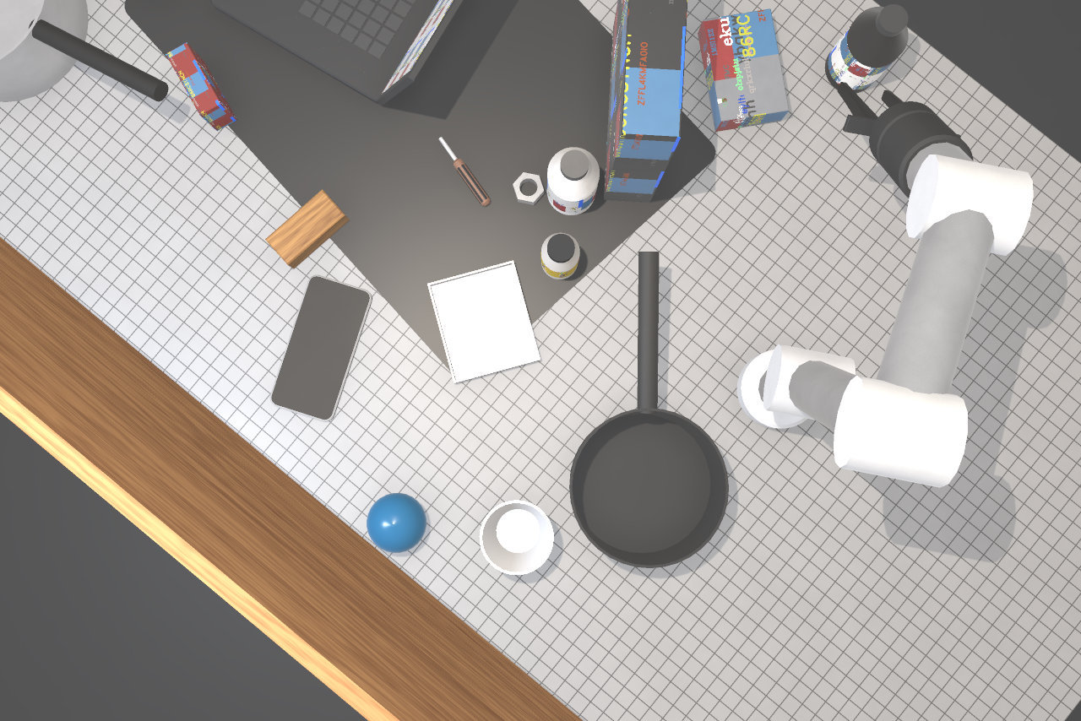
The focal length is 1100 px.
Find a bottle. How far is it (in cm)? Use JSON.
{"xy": [573, 181], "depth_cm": 116.5}
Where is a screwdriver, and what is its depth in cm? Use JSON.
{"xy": [468, 176], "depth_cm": 127.1}
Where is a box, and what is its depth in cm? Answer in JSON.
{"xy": [644, 95], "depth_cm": 99.7}
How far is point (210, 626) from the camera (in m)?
1.938
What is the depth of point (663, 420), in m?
1.262
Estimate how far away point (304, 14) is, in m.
1.282
